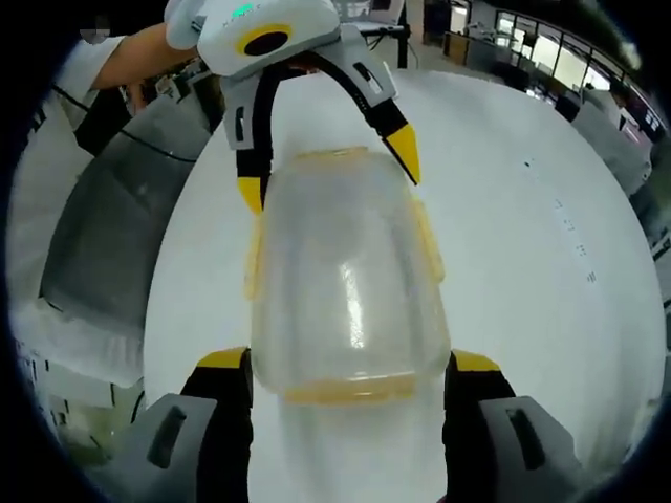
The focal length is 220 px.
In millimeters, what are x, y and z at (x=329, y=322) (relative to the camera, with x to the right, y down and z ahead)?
(-7, 34, 109)

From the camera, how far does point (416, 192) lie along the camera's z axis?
0.24m

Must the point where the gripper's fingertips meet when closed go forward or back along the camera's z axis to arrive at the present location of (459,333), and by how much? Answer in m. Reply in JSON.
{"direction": "forward", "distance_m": 0.037}

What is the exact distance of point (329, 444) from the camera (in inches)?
5.16

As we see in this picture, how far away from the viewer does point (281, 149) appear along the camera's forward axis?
302 mm

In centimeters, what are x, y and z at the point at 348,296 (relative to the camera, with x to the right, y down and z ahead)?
(0.2, 2.1, 11.3)

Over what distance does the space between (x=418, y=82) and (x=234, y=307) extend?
2.052 ft

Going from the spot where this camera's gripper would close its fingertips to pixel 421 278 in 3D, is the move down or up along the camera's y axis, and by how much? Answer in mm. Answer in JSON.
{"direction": "up", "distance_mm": 43}

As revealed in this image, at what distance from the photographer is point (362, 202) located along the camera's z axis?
140 millimetres

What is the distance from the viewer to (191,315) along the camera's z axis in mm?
192

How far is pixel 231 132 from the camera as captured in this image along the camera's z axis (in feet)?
0.43

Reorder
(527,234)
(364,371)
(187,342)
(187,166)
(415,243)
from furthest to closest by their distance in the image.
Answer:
(187,166) → (527,234) → (187,342) → (415,243) → (364,371)

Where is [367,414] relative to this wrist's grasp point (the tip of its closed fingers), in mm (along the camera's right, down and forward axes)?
(7, 71, 15)

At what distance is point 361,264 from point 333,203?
0.05m

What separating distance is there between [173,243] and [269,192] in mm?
198

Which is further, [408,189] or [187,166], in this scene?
[187,166]

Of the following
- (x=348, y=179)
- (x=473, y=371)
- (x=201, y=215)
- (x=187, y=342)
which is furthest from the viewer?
(x=201, y=215)

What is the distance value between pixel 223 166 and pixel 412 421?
41.2cm

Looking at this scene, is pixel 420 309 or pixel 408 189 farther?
pixel 408 189

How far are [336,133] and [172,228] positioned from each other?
0.944 feet

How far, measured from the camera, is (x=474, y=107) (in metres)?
0.35

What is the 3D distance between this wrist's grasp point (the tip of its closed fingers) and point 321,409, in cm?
7.7

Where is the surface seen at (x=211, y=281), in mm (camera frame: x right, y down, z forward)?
(-144, 28, 209)

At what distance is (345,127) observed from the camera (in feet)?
1.03

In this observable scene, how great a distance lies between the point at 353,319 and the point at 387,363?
0.03 metres

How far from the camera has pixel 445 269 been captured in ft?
0.63
